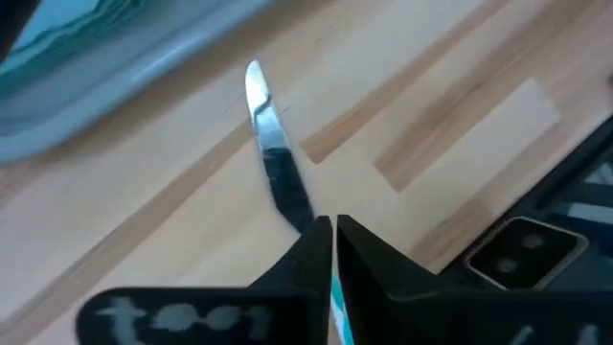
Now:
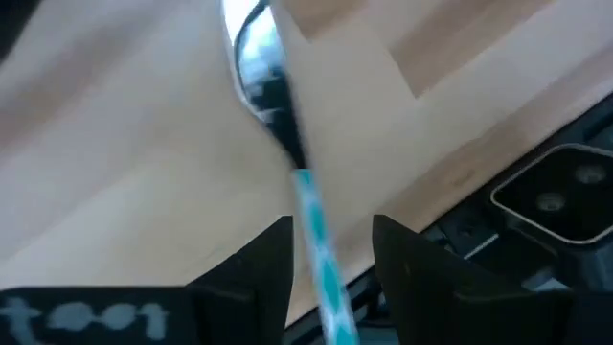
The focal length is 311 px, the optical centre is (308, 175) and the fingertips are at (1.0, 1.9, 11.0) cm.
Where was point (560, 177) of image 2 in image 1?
[512, 245]
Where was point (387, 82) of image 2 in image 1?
[375, 185]
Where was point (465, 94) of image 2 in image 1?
[434, 186]
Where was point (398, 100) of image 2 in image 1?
[385, 196]
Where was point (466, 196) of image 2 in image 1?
[449, 263]
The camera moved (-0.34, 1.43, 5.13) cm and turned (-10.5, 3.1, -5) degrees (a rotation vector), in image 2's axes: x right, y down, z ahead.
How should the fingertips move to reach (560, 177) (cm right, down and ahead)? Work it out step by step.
Same point in image 1: (512, 245)
Lens distortion: small
Corrected for the turn = (512, 245) rotated by (10.5, -3.1, 5) degrees = (480, 201)
Parallax in x = 480 - 560 = -80 px
Pixels from centre = 480 - 308 = 172 px
Depth = (focal length * move right - pixels from centre * move ahead) / parallax = (311 * (-0.34) - 172 * 5.13) / (-80) = (-105.74 - 882.36) / (-80) = -988.1 / (-80) = 12.4 cm
Right of the camera = (x - centre x) * depth / focal length = (560 - 308) * 12.4 / 311 = 10.0 cm
Down from the camera = (y - centre y) * depth / focal length = (177 - 175) * 12.4 / 311 = 0.1 cm
From the fingertips = (right, down, depth) - fingertips = (10.0, 0.1, 12.4) - (1.0, 1.9, 11.0) = (9.0, -1.8, 1.4) cm
Between the fingers? no
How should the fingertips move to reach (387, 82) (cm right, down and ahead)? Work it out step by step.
Same point in image 1: (375, 185)
Lens distortion: small
Corrected for the turn = (375, 185) rotated by (10.5, -3.1, 5) degrees = (359, 133)
Parallax in y = 133 - 82 = 51 px
Pixels from centre = 133 - 175 = -42 px
Depth = (focal length * move down - pixels from centre * move ahead) / parallax = (311 * 1.43 - (-42) * 5.13) / 51 = (444.73 - (-215.46)) / 51 = 660.19 / 51 = 12.9 cm
Right of the camera = (x - centre x) * depth / focal length = (387 - 308) * 12.9 / 311 = 3.3 cm
Down from the camera = (y - centre y) * depth / focal length = (82 - 175) * 12.9 / 311 = -3.9 cm
From the fingertips = (right, down, depth) - fingertips = (3.3, -3.9, 12.9) - (1.0, 1.9, 11.0) = (2.3, -5.8, 1.9) cm
Between the fingers? no
